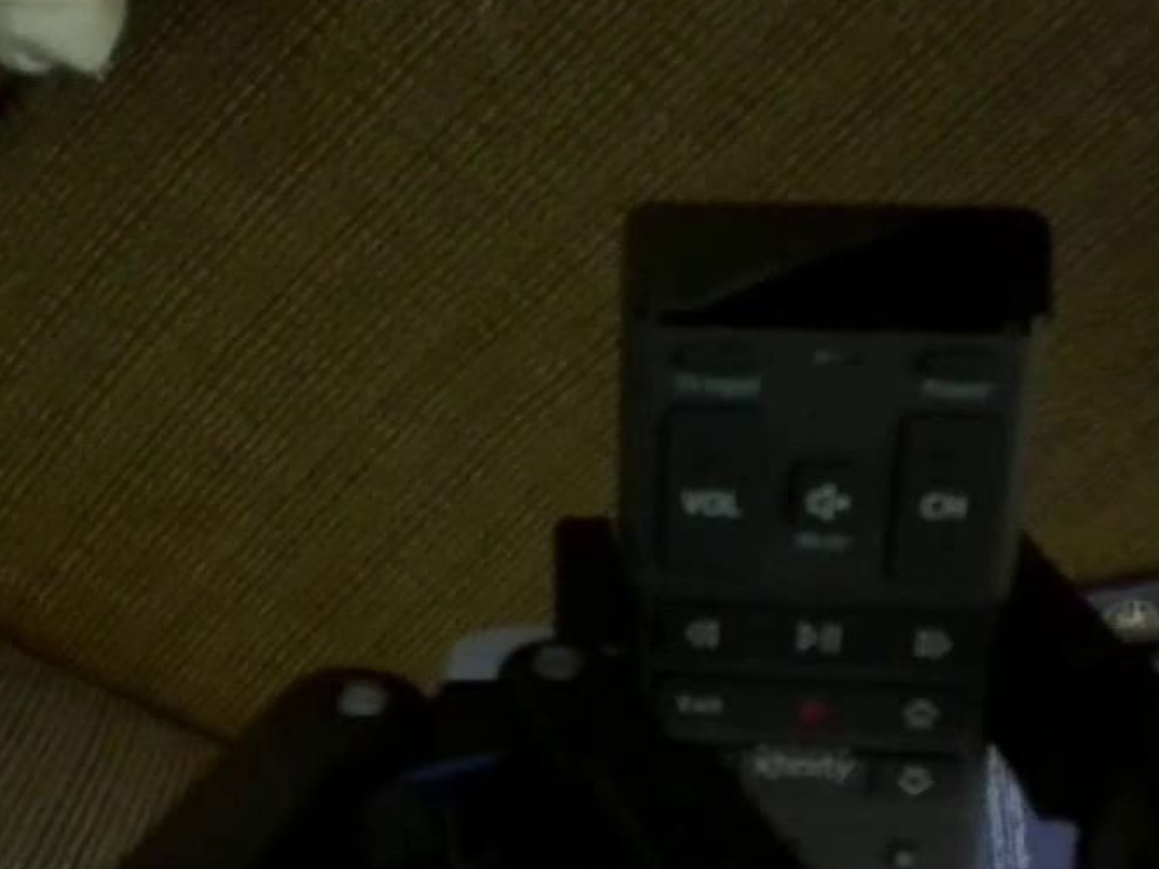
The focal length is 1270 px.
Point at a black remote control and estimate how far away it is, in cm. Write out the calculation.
Location: (827, 321)
Edge pixels: (625, 545), (1013, 554)
Span in pixels = sqrt((1013 - 625)^2 + (554 - 545)^2) = 388 px
Physical span: about 4.2 cm
Distance = focal length * physical span / span in pixels = 1270 * 4.2 / 388 = 13.7 cm
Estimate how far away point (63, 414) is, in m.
0.372
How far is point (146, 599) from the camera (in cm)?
39.4
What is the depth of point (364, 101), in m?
0.339
